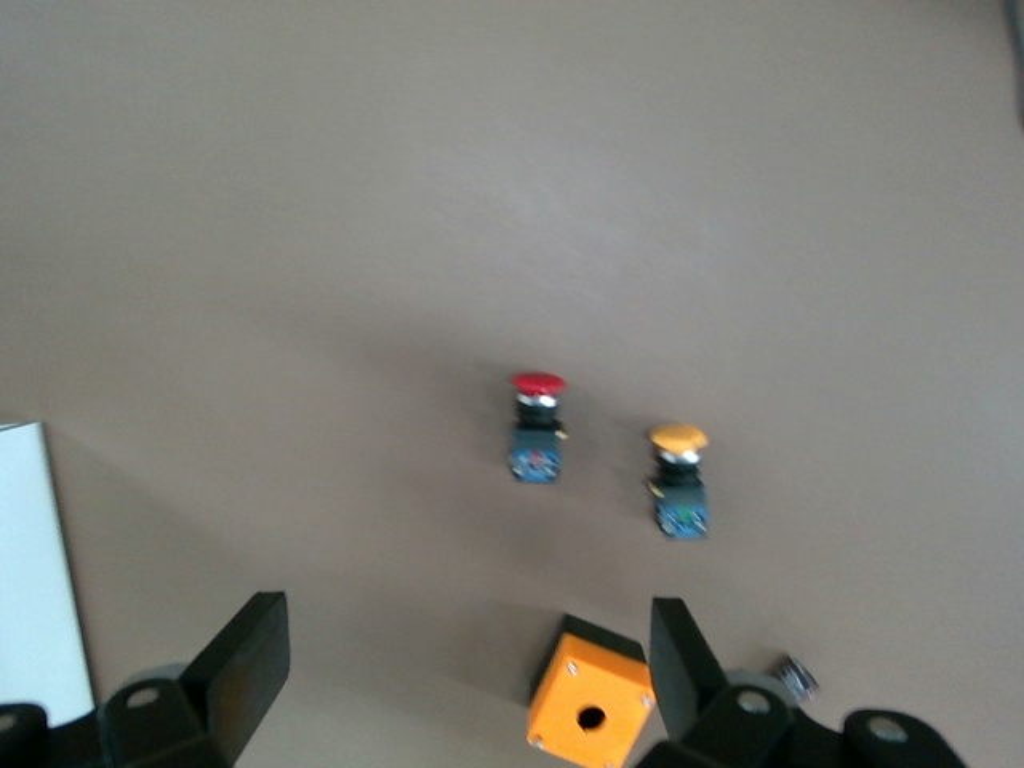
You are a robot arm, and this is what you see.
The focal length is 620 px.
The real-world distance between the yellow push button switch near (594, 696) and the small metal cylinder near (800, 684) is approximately 173 millimeters.
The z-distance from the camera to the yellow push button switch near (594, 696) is 450 millimeters.
